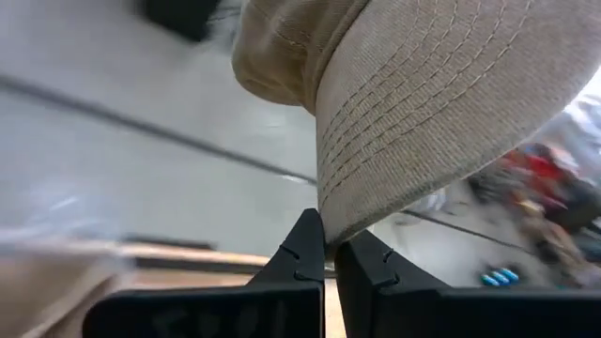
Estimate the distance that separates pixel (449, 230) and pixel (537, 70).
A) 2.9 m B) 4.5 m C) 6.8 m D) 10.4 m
B)
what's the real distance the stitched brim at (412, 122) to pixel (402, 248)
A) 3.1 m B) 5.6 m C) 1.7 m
A)
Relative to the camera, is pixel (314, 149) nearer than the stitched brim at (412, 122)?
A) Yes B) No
B)
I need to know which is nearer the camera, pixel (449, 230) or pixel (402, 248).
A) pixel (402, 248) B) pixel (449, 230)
A)
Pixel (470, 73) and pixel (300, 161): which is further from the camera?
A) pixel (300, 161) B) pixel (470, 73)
A)
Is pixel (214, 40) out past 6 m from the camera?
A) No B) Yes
A)
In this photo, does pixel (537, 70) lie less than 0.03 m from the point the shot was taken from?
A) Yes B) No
B)
